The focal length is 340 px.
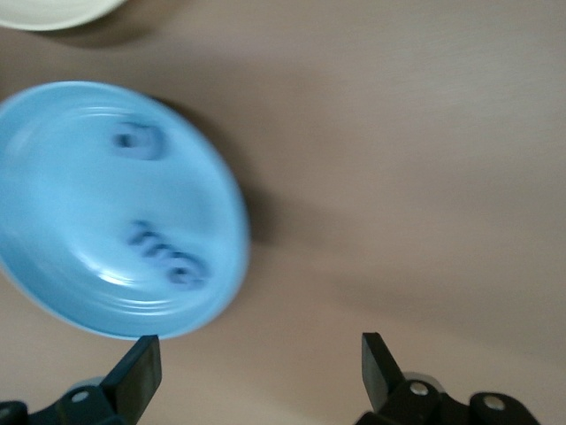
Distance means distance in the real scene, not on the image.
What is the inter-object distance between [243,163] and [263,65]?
6.5 cm

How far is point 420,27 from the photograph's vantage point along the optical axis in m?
0.20

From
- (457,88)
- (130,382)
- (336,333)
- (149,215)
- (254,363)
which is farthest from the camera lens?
(254,363)

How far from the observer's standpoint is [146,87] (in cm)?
22.5

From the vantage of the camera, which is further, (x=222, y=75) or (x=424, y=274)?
(x=424, y=274)

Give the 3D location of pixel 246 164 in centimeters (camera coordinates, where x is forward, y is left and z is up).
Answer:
(24.0, 2.7, 3.5)

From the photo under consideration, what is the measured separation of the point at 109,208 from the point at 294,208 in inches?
5.48

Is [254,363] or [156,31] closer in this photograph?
[156,31]

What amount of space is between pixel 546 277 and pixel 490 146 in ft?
0.38

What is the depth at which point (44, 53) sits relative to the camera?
0.728 feet

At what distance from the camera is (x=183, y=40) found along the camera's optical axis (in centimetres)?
21.3

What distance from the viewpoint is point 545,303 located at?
0.867 feet

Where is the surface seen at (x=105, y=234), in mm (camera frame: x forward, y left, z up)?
(265, 140, -16)

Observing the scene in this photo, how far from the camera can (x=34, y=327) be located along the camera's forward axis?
31.6 cm

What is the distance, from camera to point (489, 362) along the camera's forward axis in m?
0.29

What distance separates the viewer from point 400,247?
10.07 inches

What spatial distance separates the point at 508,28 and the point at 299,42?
0.401ft
